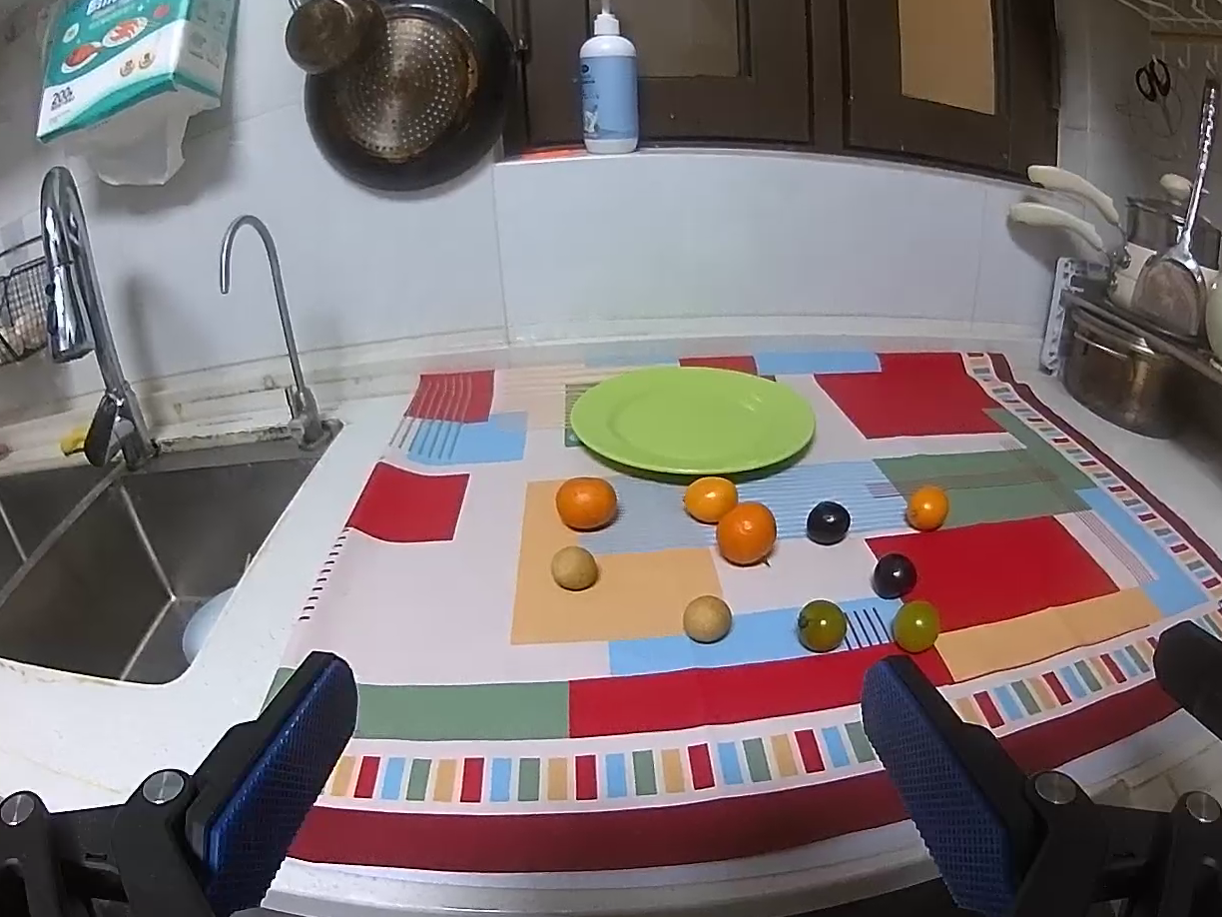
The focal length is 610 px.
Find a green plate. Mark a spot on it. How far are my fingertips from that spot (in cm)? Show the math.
Where the fingertips would meet: pixel (607, 643), depth ≈ 13.1 cm
Green plate: pixel (674, 421), depth ≈ 56.3 cm
Forward = object depth - fingertip depth = 56.3 - 13.1 = 43.2 cm
Right of the fingertips ≈ 6.1 cm
Down from the fingertips ≈ -9.2 cm
Distance = sqrt(forward^2 + right^2 + down^2) = sqrt(43.2^2 + 6.1^2 + (-9.2)^2) = 44.6 cm
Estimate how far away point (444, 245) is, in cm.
61.2
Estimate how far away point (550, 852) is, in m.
0.226
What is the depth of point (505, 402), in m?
0.631
